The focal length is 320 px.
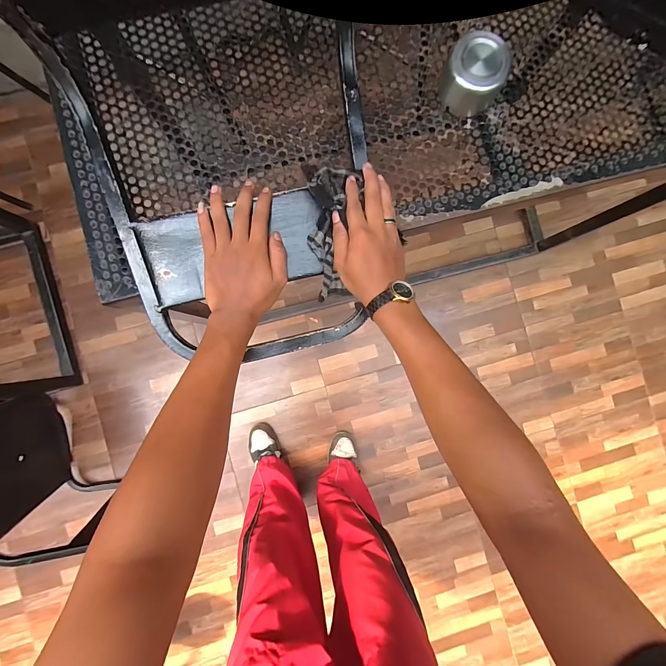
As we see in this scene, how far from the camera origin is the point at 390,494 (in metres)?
1.175

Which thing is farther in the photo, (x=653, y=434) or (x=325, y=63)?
(x=653, y=434)

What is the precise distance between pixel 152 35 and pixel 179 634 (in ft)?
5.252

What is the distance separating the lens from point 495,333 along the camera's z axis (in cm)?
121.1

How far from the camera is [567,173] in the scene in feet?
1.507

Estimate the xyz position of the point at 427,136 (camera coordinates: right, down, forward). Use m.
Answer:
(0.136, -0.283, 0.460)

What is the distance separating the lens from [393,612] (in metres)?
0.543

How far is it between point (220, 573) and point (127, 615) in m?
1.193

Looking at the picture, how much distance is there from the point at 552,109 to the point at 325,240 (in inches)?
15.72

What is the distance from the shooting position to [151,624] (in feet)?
0.599

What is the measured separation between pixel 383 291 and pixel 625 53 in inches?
21.17

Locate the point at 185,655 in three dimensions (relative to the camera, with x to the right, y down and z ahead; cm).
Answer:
(-50.7, 110.6, 109.5)

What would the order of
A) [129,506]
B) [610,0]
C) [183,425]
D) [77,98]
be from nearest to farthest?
[129,506] → [183,425] → [77,98] → [610,0]

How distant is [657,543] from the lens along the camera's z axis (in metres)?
1.261

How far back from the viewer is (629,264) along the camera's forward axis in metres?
1.228

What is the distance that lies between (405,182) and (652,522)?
1.694m

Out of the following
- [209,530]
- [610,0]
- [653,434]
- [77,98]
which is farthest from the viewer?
[653,434]

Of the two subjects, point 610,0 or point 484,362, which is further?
point 484,362

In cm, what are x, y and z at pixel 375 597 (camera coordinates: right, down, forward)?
(7.6, 47.8, 57.6)

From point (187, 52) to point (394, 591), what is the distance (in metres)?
0.932

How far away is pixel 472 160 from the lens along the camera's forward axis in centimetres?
45.8

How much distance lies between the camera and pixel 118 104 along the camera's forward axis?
17.30 inches

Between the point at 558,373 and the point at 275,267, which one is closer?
the point at 275,267
